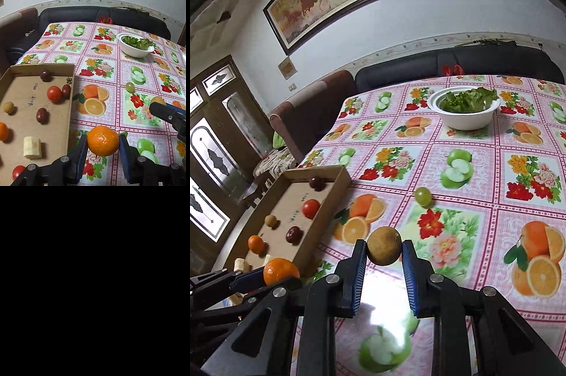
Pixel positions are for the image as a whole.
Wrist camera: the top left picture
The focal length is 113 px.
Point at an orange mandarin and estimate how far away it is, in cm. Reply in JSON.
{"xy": [103, 143], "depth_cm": 10.2}
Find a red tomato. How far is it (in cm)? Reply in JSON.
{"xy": [17, 172], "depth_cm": 11.1}
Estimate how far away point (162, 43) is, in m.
0.475
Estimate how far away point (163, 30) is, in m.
1.116
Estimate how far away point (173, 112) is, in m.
0.116
